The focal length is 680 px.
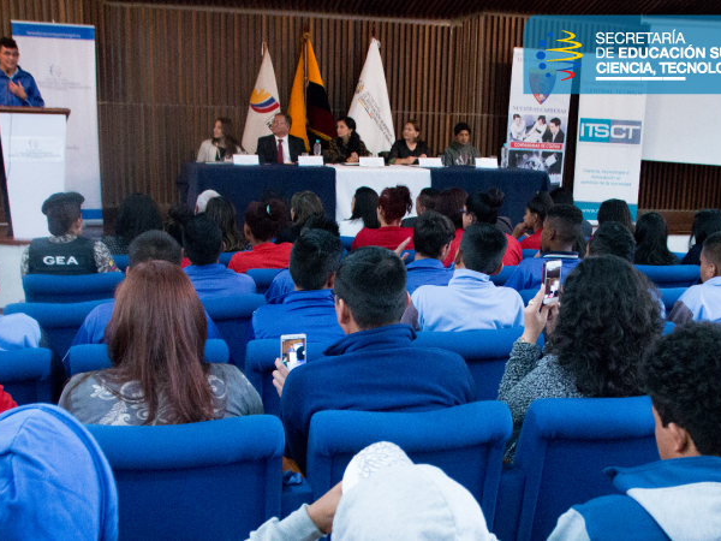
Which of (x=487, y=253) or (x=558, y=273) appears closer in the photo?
(x=558, y=273)

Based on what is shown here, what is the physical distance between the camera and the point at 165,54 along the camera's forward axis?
8370 mm

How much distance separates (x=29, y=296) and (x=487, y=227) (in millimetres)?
1939

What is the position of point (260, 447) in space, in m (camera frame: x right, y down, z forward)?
(-0.19, 0.33, 1.28)

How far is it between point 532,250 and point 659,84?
611 centimetres

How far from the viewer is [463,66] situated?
9084 millimetres

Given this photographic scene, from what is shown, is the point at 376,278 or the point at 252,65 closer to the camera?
the point at 376,278

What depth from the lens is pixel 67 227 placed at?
3471 mm

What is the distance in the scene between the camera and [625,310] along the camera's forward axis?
1.67 m

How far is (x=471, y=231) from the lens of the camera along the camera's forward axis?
2773mm

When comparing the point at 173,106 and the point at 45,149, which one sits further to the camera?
the point at 173,106

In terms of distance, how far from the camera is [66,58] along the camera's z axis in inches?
287

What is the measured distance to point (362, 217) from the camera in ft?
15.7

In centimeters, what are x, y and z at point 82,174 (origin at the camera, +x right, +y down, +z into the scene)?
(-303, -104, 755)

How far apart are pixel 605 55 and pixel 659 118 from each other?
118 cm

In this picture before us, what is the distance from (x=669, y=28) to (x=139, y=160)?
695 cm

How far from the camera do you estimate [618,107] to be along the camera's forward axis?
342 inches

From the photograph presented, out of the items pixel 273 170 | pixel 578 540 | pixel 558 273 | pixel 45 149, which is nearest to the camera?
pixel 578 540

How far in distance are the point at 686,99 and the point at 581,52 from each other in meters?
1.54

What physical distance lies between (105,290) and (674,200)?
907 centimetres

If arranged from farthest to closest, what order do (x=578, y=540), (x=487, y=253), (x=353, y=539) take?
1. (x=487, y=253)
2. (x=578, y=540)
3. (x=353, y=539)

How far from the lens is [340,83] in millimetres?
8932

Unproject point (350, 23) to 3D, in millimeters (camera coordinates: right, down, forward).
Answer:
(-129, -3202, 8841)
